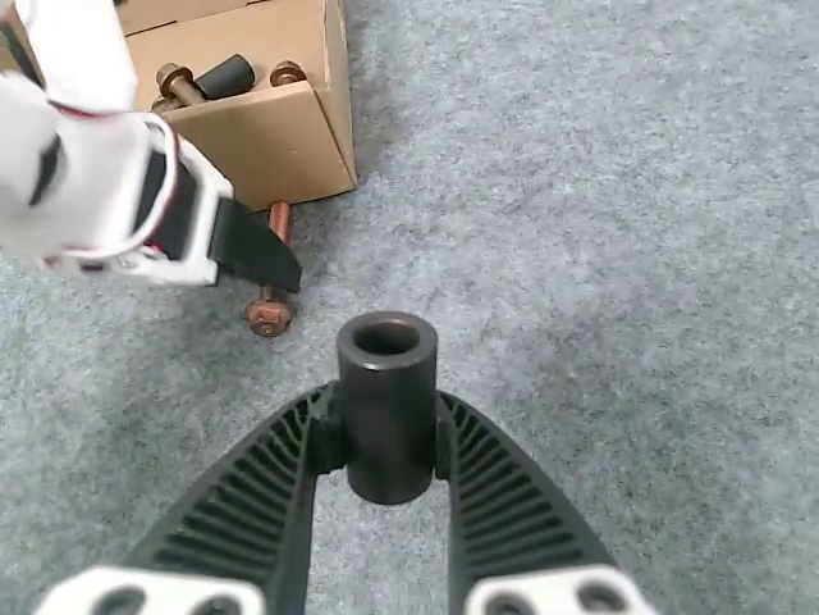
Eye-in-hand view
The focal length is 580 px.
[request] At what distance from the camera does the black sleeve appear?
[reply] around 11.1 centimetres
[request] At what distance from the camera does the bolt appear?
[reply] around 26.2 centimetres
[request] I'm curious how long the black sleeve is.
[reply] around 4.3 centimetres
[request] Planning a pinch grasp on the black sleeve: how wide is it?
[reply] around 2.0 centimetres
